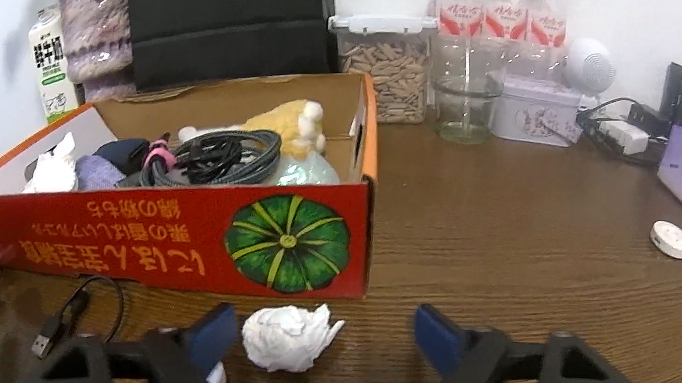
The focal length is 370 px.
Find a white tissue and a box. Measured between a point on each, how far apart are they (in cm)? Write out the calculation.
White tissue: at (288, 337), depth ≈ 15.1 cm
Box: at (534, 110), depth ≈ 34.8 cm
Difference in the image plane ≈ 29.8 cm
Depth difference = 34.8 - 15.1 = 19.7 cm
Total distance = √(difference in the image plane² + depth difference²) = √(29.8² + 19.7²) = 35.7 cm
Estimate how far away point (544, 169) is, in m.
0.31
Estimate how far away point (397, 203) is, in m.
0.27
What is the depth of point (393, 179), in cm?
30.2
